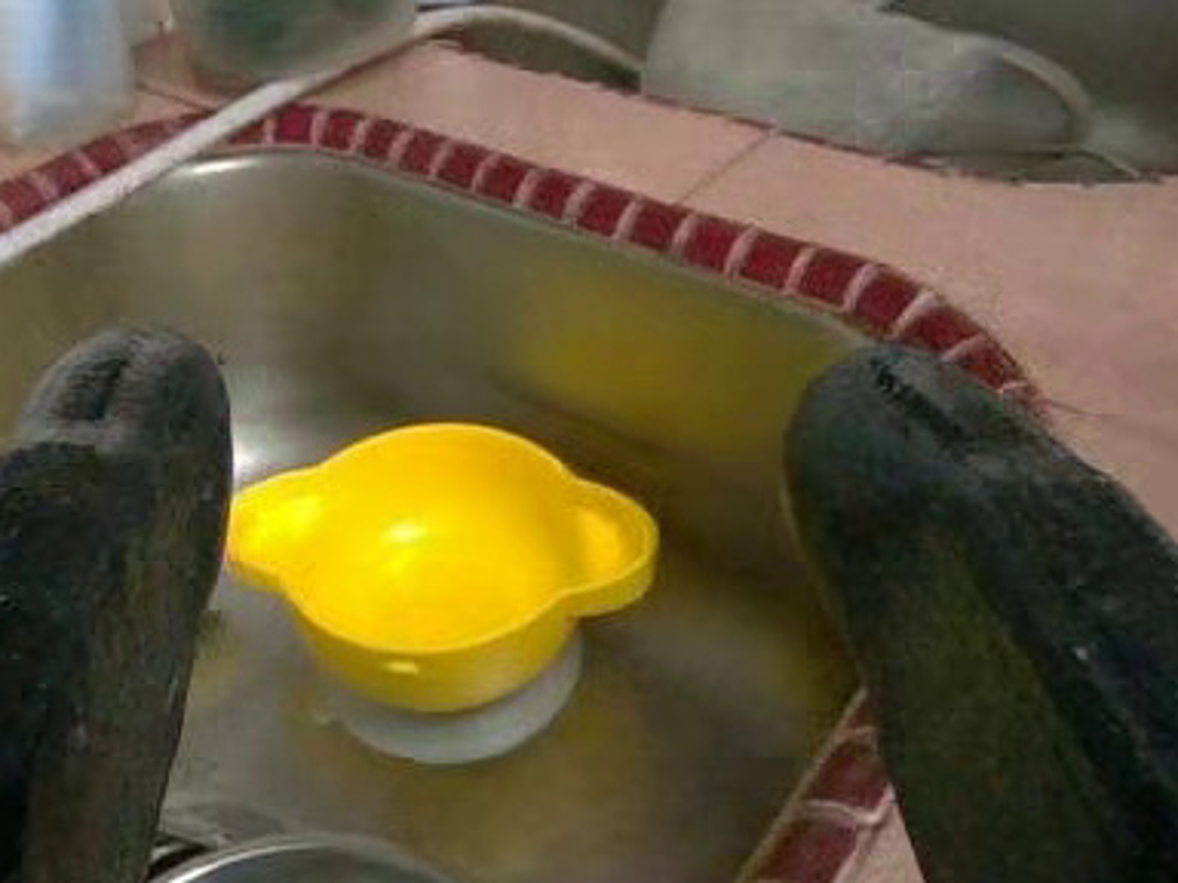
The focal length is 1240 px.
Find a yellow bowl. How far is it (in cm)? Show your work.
Location: (440, 553)
Edges: (310, 644), (557, 457)
Span in the image = sqrt((557 - 310)^2 + (644 - 457)^2) = 310 px
True span: about 10.5 cm
Depth = focal length * true span / span in the image = 1240 * 10.5 / 310 = 42.0 cm
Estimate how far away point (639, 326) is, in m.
0.397
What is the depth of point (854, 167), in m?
0.400
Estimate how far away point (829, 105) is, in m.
0.528
